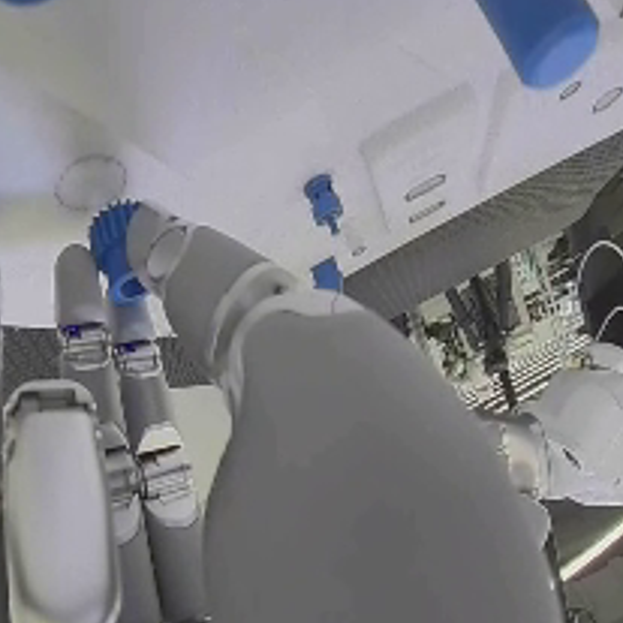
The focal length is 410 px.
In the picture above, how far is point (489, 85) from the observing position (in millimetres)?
165

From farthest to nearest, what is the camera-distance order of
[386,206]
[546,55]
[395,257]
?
[395,257]
[386,206]
[546,55]

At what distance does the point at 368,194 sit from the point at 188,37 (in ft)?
0.491

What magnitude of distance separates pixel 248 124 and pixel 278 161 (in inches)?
1.63

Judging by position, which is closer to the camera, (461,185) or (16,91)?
(16,91)

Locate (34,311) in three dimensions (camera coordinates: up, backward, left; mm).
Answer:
(4, -164, 130)

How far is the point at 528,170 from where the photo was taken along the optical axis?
0.287 metres

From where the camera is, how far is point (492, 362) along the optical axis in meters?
0.805

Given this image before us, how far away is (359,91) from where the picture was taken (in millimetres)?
141

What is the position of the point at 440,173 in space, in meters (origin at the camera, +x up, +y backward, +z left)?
(0.060, -0.213, -0.070)

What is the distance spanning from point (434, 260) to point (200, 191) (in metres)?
0.361

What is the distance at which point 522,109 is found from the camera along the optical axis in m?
0.192

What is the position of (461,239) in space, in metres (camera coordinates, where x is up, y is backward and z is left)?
(0.063, -0.425, -0.160)

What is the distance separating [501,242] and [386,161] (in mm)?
398

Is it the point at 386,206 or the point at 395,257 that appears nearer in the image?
the point at 386,206

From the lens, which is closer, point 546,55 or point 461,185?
point 546,55

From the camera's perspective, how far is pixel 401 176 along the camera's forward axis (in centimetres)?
20.0

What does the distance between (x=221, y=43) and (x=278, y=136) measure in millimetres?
55

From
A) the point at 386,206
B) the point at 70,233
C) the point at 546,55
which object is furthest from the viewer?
the point at 386,206

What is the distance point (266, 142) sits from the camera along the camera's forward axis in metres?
0.145

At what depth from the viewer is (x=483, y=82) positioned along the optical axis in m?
0.162

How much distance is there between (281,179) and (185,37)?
9.0 cm

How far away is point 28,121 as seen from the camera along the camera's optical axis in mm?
83
